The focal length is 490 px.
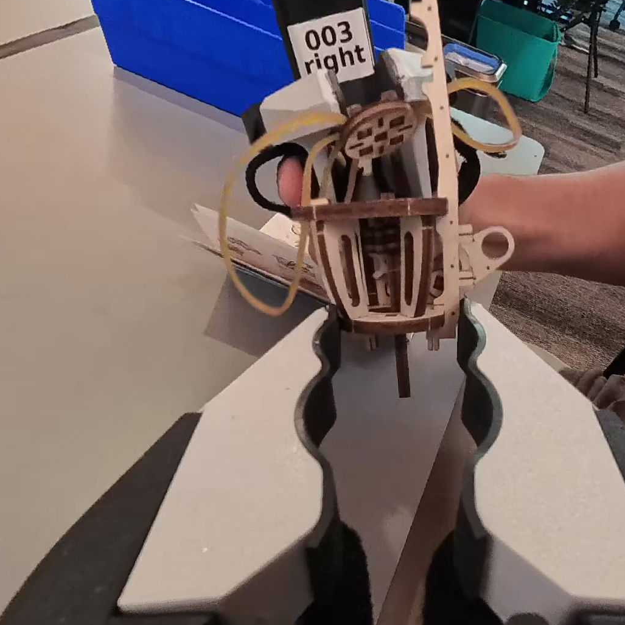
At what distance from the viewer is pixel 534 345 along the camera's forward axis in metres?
1.298

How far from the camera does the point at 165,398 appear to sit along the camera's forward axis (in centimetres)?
34.4

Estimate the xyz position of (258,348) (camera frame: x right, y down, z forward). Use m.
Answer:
(-0.036, 0.030, 0.379)

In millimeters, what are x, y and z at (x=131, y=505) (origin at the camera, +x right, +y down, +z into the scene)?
(-27, 30, 80)

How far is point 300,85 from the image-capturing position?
0.163m

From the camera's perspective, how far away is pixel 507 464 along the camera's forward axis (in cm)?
7.6

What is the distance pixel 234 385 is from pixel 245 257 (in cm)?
28.3

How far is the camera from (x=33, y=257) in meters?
0.425

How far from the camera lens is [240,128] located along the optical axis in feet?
1.937

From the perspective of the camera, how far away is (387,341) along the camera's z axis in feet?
1.286

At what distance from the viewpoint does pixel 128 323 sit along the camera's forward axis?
38.7cm

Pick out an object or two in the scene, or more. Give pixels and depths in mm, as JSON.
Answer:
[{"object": "blue plastic bin", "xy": [188, 11], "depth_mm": 542}, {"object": "thin wooden peg", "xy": [401, 368], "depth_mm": 157}, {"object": "round slotted wooden disc", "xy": [381, 131], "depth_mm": 131}, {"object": "long notched wooden strip", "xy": [436, 48], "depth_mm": 128}, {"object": "pale laser-cut wooden barrel-shaped model", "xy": [384, 264], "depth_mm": 131}]

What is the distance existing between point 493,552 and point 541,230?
1.070 feet
